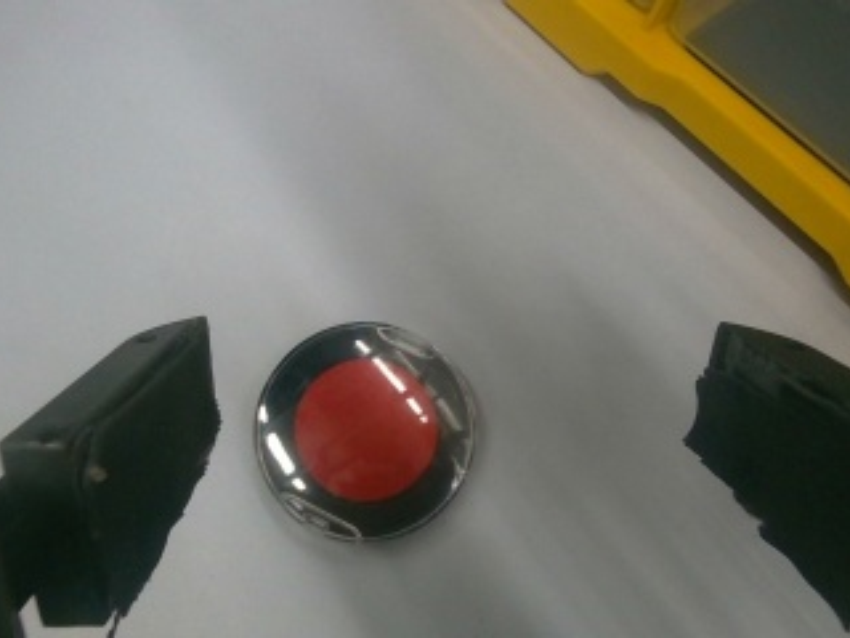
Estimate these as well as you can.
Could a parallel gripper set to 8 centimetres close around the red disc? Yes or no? Yes.
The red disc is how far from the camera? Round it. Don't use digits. Sixteen centimetres.
